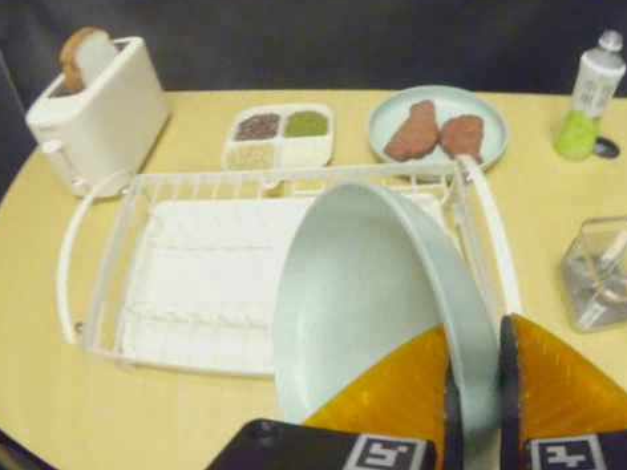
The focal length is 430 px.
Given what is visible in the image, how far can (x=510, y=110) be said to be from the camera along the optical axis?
0.609m

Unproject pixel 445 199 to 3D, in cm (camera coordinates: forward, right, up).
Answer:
(48.7, 15.6, 4.7)

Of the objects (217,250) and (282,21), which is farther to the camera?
(282,21)

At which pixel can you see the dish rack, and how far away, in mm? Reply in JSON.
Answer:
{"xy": [197, 283], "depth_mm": 479}

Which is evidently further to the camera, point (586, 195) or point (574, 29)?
point (574, 29)

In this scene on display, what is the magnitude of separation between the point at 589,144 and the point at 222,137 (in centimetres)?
55.1

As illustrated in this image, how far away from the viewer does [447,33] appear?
647mm

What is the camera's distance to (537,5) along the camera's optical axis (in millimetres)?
560

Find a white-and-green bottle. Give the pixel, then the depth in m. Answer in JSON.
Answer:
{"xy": [593, 96], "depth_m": 0.418}

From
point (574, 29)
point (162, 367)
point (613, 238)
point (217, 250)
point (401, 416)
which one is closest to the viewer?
point (401, 416)

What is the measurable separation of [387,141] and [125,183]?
1.273ft

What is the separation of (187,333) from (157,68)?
0.642 metres

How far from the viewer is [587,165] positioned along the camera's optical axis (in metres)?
0.501

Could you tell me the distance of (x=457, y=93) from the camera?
61.7 centimetres

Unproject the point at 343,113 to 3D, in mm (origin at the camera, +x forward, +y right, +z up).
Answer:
(666, 43, 221)

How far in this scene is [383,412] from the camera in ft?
0.329

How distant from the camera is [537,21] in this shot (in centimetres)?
58.7

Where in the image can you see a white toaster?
[100, 117]

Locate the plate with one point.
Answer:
(371,288)

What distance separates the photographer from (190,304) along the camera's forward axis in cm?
46.1

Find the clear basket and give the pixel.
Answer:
(607, 275)

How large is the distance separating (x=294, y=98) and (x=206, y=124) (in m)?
0.164

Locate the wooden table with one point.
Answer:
(65,409)
